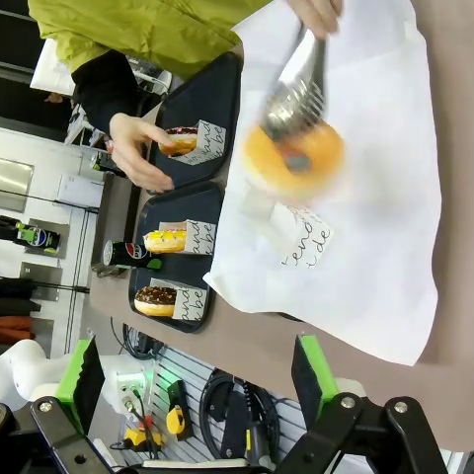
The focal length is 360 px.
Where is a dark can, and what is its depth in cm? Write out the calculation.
Position in the image: (120, 254)
Edge pixels: (103, 251), (160, 260)
Apparent size = sqrt((160 - 103)^2 + (260 - 251)^2) = 58 px
True size ≈ 11.9 cm
Distance = focal length * true size / apparent size = 360 * 11.9 / 58 = 73.9 cm
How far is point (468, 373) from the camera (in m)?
0.222
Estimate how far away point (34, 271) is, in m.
3.556
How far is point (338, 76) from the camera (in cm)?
38.6
